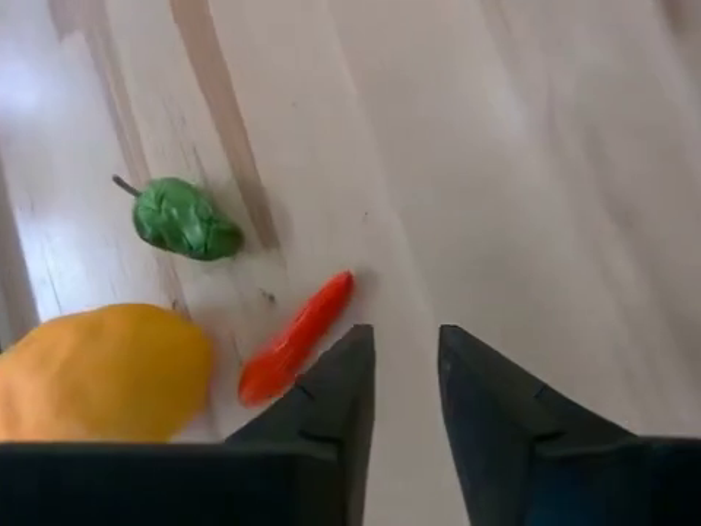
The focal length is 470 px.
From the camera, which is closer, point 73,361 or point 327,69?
point 73,361

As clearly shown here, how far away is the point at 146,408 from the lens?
0.137 m

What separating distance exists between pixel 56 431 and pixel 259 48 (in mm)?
138

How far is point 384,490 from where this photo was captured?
0.496ft

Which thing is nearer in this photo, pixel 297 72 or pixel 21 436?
pixel 21 436

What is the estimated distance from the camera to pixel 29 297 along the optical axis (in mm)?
204

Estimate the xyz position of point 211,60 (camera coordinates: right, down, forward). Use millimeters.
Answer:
(-52, -76, 179)

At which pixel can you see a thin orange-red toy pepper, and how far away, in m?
[294, 339], 0.157 m

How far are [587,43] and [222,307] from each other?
0.146 meters

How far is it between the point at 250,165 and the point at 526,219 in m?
0.097

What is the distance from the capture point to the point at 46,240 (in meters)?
0.202

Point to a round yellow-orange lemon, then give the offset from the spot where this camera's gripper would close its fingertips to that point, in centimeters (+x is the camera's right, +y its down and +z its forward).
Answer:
(92,374), offset (-8.5, 1.1, 2.3)

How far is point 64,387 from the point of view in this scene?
0.427 ft

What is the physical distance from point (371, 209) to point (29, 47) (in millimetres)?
174

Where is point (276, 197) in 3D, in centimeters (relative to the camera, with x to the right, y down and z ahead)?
(-2.6, -2.3, 16.8)

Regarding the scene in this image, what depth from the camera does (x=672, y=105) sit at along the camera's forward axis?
0.421 feet

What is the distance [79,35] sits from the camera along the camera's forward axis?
201mm

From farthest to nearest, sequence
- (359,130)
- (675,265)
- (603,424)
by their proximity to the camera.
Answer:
1. (359,130)
2. (675,265)
3. (603,424)

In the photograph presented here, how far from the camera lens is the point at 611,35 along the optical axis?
13.4 cm
